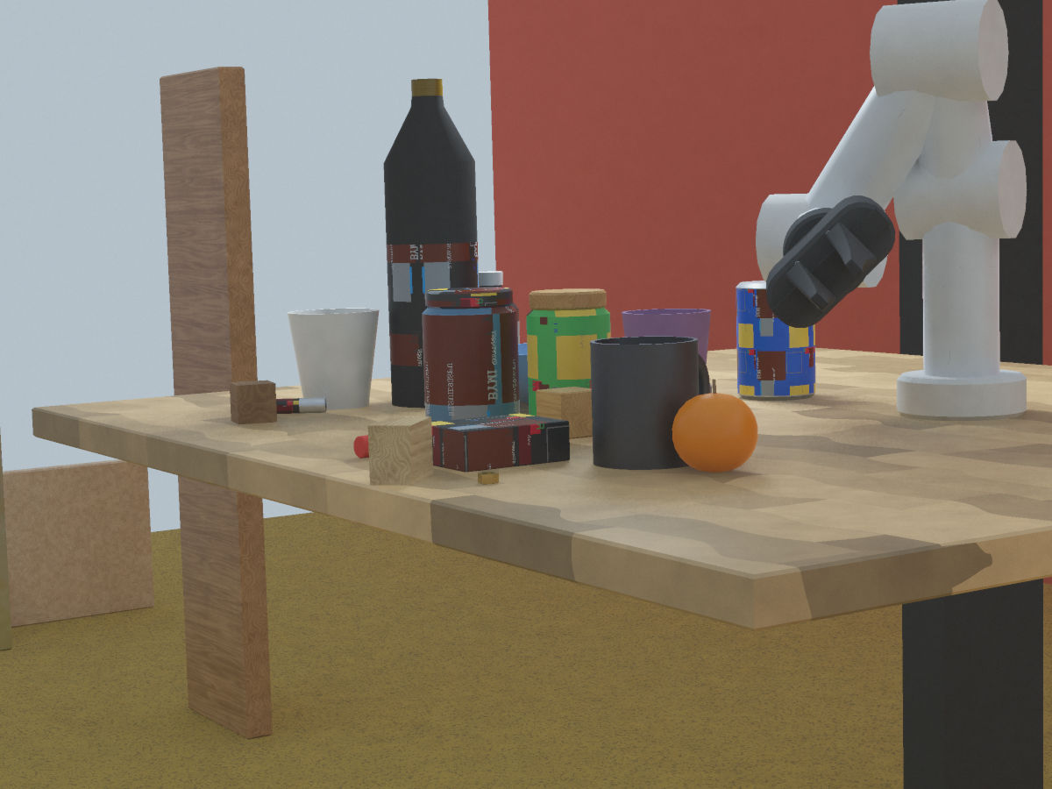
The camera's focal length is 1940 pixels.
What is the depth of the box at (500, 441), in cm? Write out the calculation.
Real size ~ 10.3 cm
Endpoints: (432, 448), (569, 435)
Size in pixels = sqrt((569 - 432)**2 + (448 - 435)**2) = 138 px
Depth = focal length * real size / size in pixels = 1940 * 10.3 / 138 = 144.8 cm
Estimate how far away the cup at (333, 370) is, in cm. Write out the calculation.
Real size ~ 9.7 cm
Endpoints: (333, 309), (333, 408)
Size in pixels = 408 - 309 = 99 px
Depth = focal length * real size / size in pixels = 1940 * 9.7 / 99 = 190.1 cm
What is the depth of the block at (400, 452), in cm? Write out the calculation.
Real size ~ 4.9 cm
Endpoints: (400, 416), (400, 485)
Size in pixels = 485 - 416 = 69 px
Depth = focal length * real size / size in pixels = 1940 * 4.9 / 69 = 137.8 cm
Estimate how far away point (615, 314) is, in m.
6.514
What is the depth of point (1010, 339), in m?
3.031
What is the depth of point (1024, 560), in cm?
111.0
